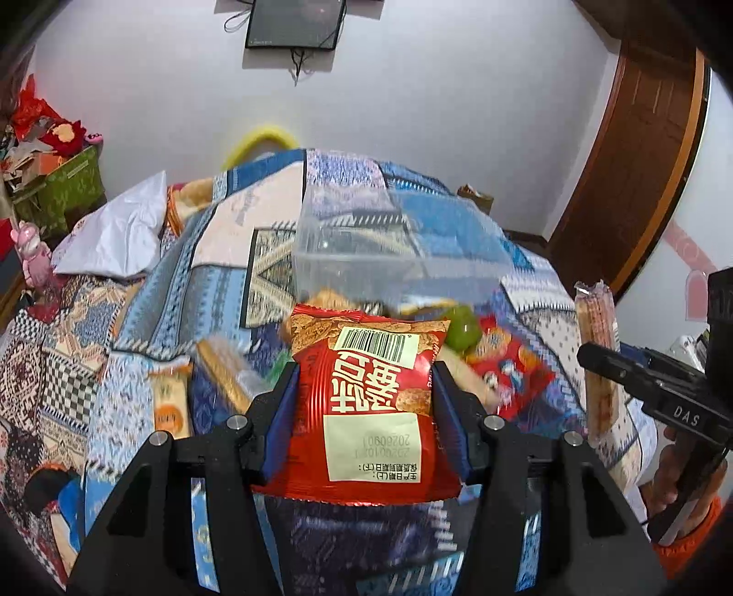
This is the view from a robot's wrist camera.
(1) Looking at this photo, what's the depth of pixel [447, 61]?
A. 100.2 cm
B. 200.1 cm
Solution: A
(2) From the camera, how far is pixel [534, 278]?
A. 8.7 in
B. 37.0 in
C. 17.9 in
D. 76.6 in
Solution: C
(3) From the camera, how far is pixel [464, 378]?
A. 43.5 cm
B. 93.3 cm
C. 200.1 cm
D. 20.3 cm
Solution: D
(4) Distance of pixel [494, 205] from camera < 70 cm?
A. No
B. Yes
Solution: A
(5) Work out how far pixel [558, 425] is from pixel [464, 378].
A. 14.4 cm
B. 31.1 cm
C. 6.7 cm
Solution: A
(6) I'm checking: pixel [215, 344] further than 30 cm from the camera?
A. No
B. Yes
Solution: A
